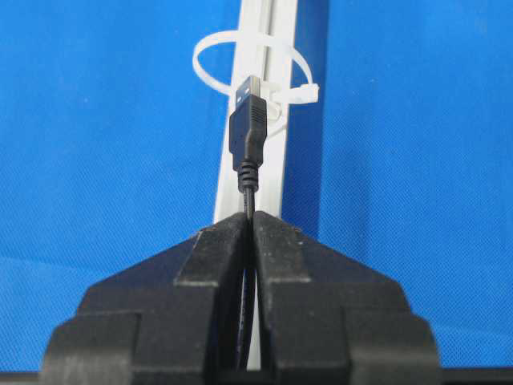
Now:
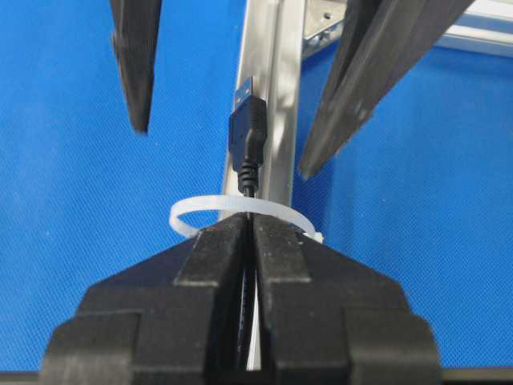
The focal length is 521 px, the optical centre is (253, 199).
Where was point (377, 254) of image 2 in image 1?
[365, 125]
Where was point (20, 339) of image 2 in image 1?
[66, 182]
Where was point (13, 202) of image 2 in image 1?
[55, 78]
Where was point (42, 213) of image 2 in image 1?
[81, 87]
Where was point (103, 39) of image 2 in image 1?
out of view
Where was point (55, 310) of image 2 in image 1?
[95, 161]
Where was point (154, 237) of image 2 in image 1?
[176, 107]
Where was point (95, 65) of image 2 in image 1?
out of view
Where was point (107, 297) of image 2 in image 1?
on the gripper
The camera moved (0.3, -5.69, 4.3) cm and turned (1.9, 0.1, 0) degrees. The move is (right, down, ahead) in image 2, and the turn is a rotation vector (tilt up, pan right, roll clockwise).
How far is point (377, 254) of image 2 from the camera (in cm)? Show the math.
Match in image 1: (365, 125)
Lens distortion: small
With the camera's turn undone = (365, 125) rotated by (-1.9, -0.1, 0) degrees = (364, 143)
Shift in y = 143 - 254 = -111 px
Pixels from centre = 143 - 199 = -56 px
Depth = (focal length * move down - pixels from centre * move ahead) / shift = (521 * (-5.69) - (-56) * 4.3) / (-111) = (-2964.49 - (-240.8)) / (-111) = -2723.69 / (-111) = 24.5 cm
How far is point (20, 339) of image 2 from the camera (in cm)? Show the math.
Match in image 1: (66, 182)
Lens distortion: small
With the camera's turn undone = (66, 182) rotated by (-1.9, -0.1, 0) degrees = (65, 199)
Shift in y = 199 - 339 = -140 px
Pixels from centre = 199 - 199 = 0 px
Depth = (focal length * move down - pixels from centre * move ahead) / shift = (521 * (-5.69) - 0 * 4.3) / (-140) = (-2964.49 - 0) / (-140) = -2964.49 / (-140) = 21.2 cm
